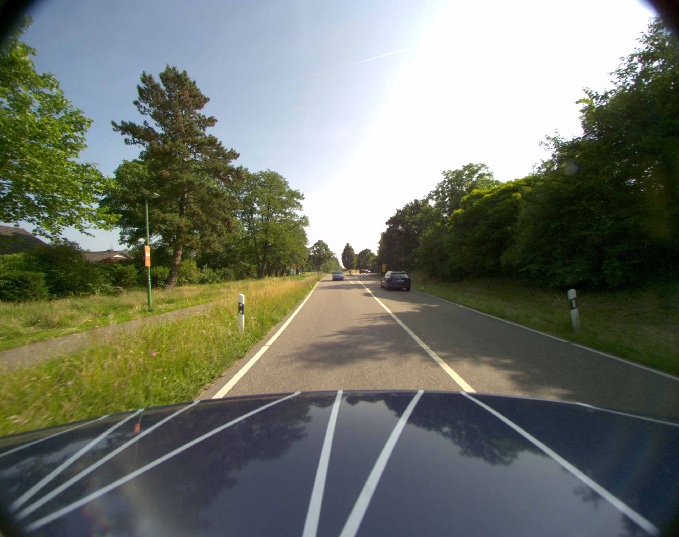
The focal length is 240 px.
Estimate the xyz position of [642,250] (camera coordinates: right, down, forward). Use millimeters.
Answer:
(10574, -740, 8351)

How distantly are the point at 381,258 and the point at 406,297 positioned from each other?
1855 inches

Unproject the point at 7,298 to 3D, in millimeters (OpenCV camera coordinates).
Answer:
(-18253, 1486, 13052)

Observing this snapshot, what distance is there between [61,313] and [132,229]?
20.9 metres

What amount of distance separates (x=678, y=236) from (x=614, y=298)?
2.42m

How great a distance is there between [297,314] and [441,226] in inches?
892

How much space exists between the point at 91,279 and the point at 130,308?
615cm

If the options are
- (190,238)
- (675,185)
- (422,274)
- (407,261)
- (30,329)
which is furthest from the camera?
(407,261)

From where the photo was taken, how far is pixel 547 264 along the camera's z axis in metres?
10.9

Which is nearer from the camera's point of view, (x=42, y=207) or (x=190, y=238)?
(x=42, y=207)

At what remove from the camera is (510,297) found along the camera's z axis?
1239 centimetres

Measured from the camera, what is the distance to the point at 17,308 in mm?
9162

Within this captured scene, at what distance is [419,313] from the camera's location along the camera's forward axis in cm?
914

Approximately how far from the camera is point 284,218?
39804mm

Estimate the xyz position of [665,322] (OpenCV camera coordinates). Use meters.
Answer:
(8.78, 1.38, 6.45)

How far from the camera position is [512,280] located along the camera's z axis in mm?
14805

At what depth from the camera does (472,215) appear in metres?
15.4

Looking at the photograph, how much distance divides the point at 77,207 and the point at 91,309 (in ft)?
13.8

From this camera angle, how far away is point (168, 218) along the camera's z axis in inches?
569

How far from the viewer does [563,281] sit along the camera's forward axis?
387 inches

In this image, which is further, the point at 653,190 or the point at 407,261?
the point at 407,261

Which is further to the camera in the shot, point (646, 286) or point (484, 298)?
point (484, 298)

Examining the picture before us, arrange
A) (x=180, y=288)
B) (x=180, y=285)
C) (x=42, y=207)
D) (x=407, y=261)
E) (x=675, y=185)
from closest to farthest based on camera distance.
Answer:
(x=675, y=185)
(x=42, y=207)
(x=180, y=288)
(x=180, y=285)
(x=407, y=261)
